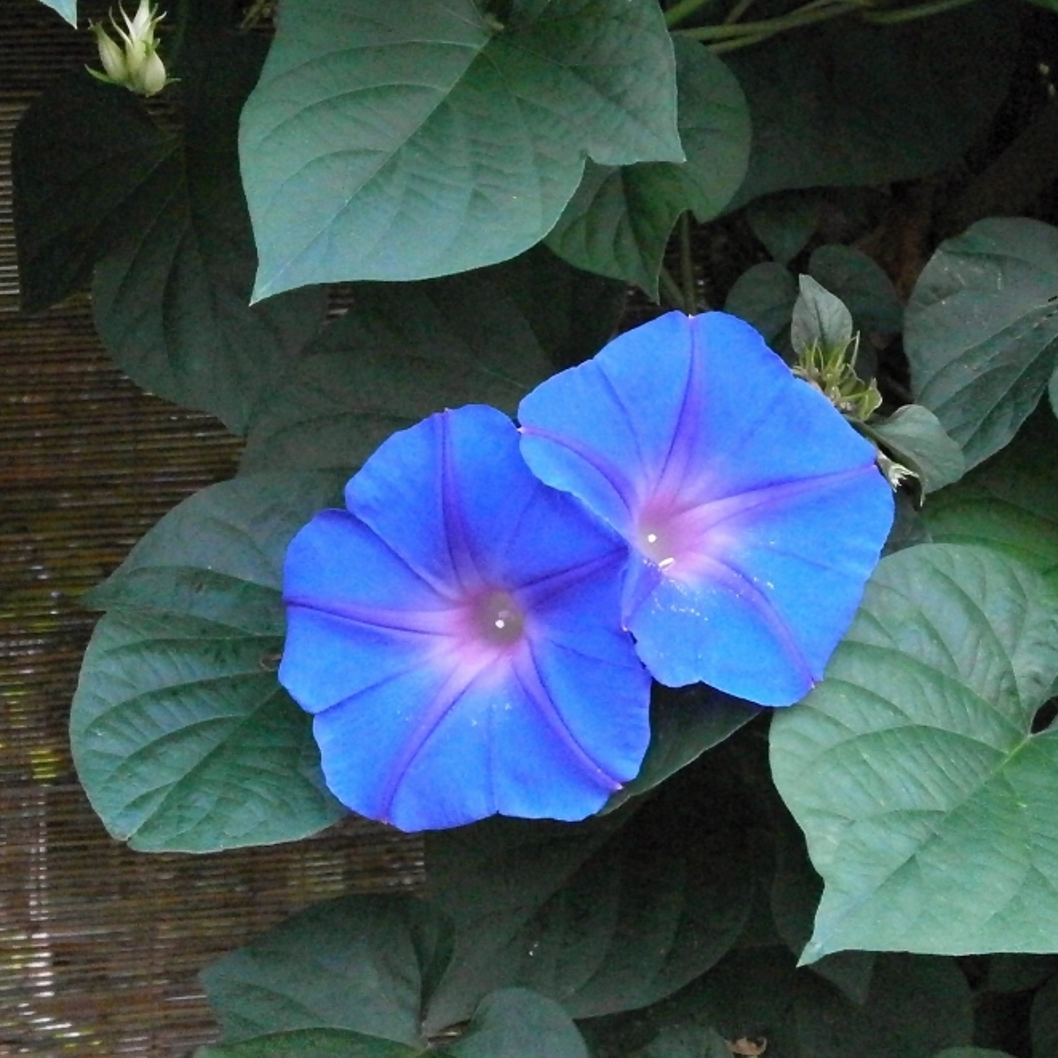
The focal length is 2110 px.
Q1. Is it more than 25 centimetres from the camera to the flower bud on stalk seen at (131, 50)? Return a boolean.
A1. true

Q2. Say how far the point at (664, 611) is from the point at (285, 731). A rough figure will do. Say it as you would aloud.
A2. nine centimetres

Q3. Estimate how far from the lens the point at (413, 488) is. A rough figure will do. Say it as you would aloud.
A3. forty-two centimetres

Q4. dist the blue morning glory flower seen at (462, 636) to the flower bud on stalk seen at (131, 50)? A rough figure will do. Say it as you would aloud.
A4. fourteen centimetres

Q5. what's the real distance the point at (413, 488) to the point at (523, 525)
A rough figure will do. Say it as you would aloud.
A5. two centimetres

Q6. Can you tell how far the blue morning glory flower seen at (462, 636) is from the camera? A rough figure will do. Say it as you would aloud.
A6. forty-four centimetres

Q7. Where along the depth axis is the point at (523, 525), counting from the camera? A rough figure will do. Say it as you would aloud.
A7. forty-two centimetres

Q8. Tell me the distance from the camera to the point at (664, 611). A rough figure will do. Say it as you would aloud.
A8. forty-one centimetres

